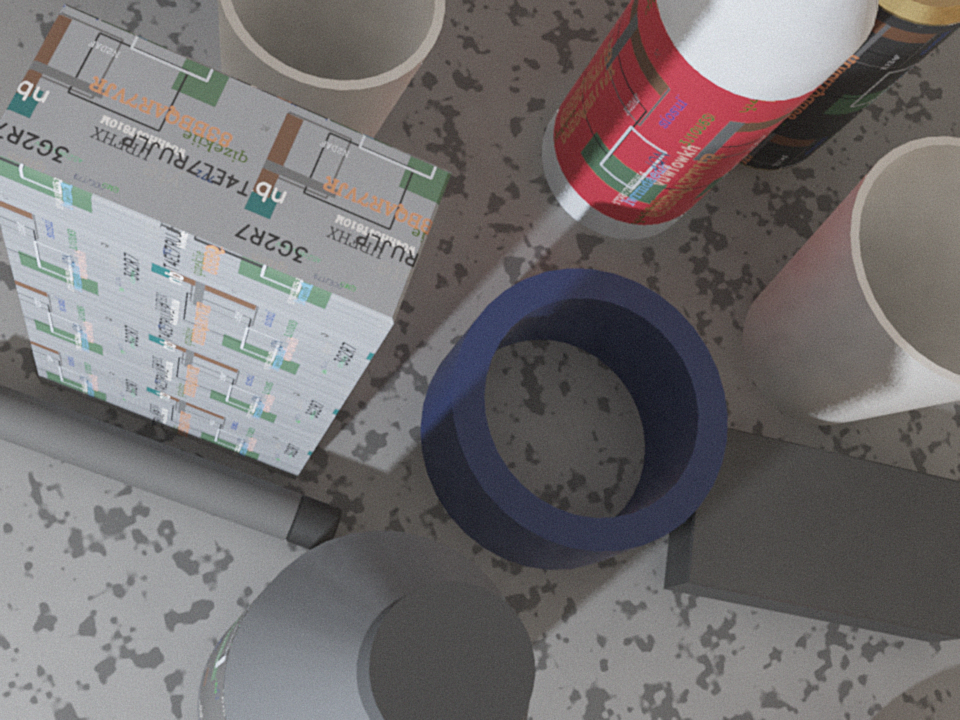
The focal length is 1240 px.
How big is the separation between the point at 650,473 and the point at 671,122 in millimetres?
129

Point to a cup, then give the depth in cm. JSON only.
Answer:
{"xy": [833, 311], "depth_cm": 41.1}

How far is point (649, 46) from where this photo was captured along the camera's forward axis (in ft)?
1.289

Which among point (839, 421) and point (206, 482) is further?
point (839, 421)

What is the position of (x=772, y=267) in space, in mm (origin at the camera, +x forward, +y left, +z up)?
(505, -120, 38)

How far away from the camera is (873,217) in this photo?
0.458 meters

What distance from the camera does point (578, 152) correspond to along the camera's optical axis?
1.502ft

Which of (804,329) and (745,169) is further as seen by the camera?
(745,169)

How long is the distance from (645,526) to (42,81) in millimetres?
236

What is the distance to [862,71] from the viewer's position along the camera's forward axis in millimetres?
437

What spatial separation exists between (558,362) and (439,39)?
0.458ft

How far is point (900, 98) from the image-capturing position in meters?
0.548

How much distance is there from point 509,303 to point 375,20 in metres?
0.104

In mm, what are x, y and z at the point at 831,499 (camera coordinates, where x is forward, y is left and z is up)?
(457, -130, -52)

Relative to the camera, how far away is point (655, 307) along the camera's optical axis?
0.431 metres

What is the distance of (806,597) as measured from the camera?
443 mm

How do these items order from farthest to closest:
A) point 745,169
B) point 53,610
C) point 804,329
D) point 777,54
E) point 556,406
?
point 745,169
point 556,406
point 804,329
point 53,610
point 777,54

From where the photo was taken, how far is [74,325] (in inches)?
13.56
